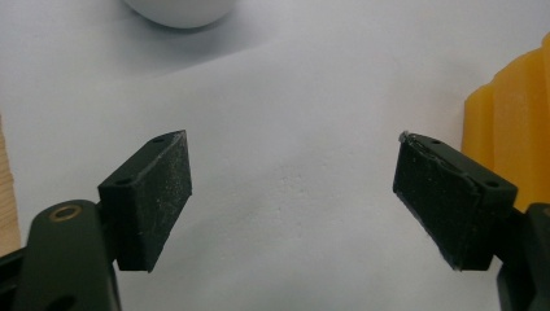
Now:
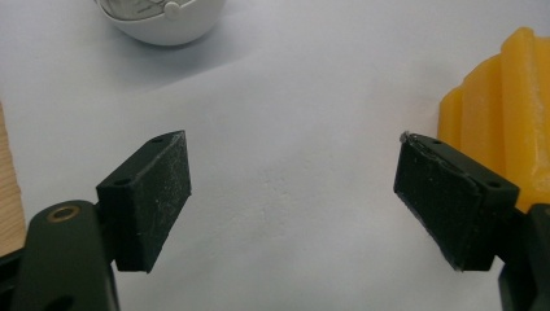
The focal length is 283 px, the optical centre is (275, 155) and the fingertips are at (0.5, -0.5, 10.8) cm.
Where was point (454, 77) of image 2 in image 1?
[483, 74]
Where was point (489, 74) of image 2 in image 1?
[528, 70]
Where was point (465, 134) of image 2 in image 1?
[498, 133]
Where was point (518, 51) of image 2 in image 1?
out of view
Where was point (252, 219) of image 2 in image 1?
[266, 218]
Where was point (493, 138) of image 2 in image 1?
[536, 137]
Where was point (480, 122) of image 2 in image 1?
[519, 120]
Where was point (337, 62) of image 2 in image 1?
[357, 55]
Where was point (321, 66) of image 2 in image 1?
[340, 58]
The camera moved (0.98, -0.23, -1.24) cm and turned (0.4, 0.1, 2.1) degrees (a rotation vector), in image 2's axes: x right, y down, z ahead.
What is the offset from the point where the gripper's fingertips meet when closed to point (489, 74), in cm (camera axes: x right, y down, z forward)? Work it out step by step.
Match in image 1: (528, 70)
Lens distortion: small
With the camera's turn undone = (528, 70) rotated by (-0.4, -0.1, -2.1) degrees = (523, 63)
Shift in x = 523 - 489 = 34 px
Pixels from centre = 523 - 275 = 248 px
Depth = (focal length * move right - pixels from centre * move ahead) / shift = (283 * 0.98 - 248 * (-1.24)) / 34 = (277.34 - (-307.52)) / 34 = 584.86 / 34 = 17.2 cm
Right of the camera ≈ 13.2 cm
Down from the camera ≈ -5.0 cm
From the fingertips = (right, down, depth) - fingertips = (13.2, -5.0, 17.2) - (0.5, -0.5, 10.8) = (12.7, -4.5, 6.4) cm
Between the fingers? no
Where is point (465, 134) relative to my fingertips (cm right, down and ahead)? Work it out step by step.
Match in image 1: (498, 133)
Lens distortion: small
With the camera's turn undone = (498, 133) rotated by (-0.4, -0.1, -2.1) degrees = (496, 127)
Shift in x = 496 - 465 = 31 px
Pixels from centre = 496 - 275 = 221 px
Depth = (focal length * move right - pixels from centre * move ahead) / shift = (283 * 0.98 - 221 * (-1.24)) / 31 = (277.34 - (-274.04)) / 31 = 551.38 / 31 = 17.8 cm
Right of the camera ≈ 12.1 cm
Down from the camera ≈ -1.4 cm
From the fingertips = (right, down, depth) - fingertips = (12.1, -1.4, 17.8) - (0.5, -0.5, 10.8) = (11.6, -0.9, 7.0) cm
Between the fingers? no
